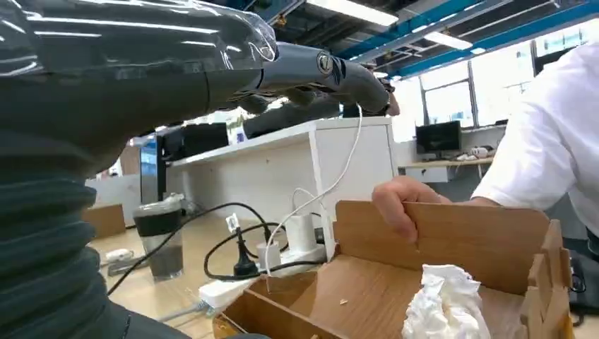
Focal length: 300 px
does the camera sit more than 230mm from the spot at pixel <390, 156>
yes

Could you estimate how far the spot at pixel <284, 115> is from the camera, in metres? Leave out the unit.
0.533

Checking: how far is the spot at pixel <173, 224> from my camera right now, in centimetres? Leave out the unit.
53.3

